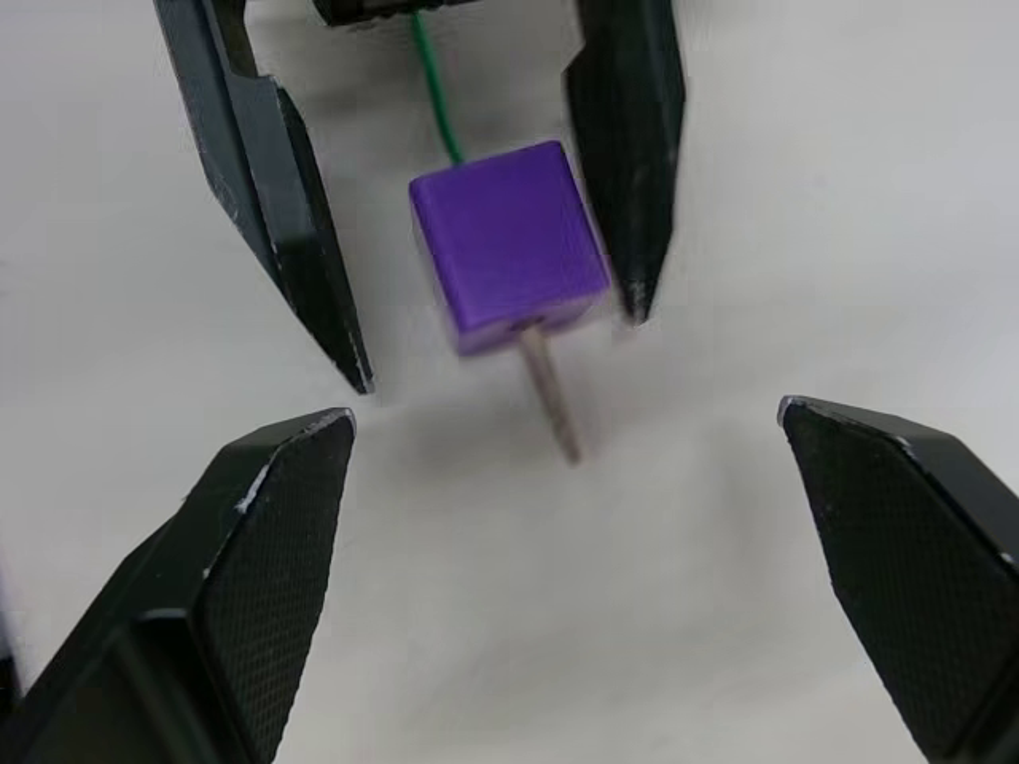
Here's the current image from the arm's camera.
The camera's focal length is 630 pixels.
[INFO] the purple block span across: 2.9 cm.
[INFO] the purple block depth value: 11.3 cm.
